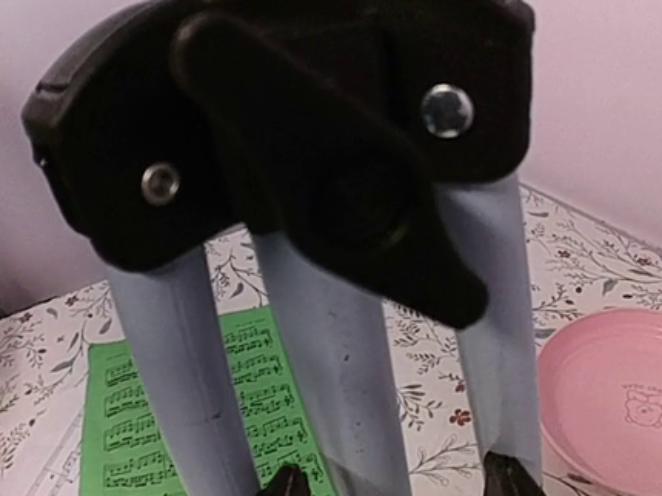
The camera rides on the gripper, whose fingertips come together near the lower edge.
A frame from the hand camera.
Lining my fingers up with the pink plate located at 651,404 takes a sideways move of 0.208m right.
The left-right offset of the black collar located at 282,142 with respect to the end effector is 0.014m left.
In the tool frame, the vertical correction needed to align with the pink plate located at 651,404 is 0.205m down.
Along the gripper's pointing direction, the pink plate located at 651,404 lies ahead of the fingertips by 0.205m.
